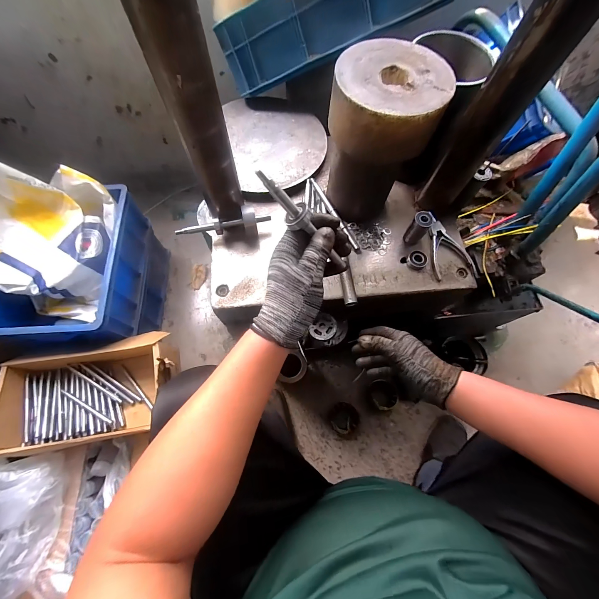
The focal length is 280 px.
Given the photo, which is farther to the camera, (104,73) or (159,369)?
(104,73)

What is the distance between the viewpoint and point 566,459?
0.298m

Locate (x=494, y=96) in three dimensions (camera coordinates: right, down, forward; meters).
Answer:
(0.244, -0.254, 0.344)

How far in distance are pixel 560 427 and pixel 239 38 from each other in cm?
77.5

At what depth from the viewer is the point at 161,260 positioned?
0.913 m

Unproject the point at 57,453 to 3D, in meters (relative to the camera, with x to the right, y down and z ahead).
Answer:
(-0.578, 0.367, 0.659)

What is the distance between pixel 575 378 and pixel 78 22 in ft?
5.307

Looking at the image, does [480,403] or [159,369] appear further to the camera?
[159,369]

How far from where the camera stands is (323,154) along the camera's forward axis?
55.3cm

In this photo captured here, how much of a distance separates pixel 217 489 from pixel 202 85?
0.429 meters

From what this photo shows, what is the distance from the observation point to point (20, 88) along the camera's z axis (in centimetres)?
77.9

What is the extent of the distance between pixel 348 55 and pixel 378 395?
75.2 centimetres

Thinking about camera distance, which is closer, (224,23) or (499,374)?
(224,23)

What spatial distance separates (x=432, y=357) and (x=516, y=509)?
0.746 ft

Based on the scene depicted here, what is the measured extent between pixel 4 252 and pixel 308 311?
82.1 cm

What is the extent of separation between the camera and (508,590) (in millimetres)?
243

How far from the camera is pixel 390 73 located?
1.159 ft

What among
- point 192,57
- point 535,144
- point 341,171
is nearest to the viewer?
point 192,57

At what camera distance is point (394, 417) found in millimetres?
802

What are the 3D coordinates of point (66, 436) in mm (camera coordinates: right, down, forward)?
(-540, 319, 639)

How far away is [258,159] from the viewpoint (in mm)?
547

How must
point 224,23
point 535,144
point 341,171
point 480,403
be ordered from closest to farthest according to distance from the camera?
point 480,403, point 341,171, point 224,23, point 535,144

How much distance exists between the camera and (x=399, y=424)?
2.614 feet
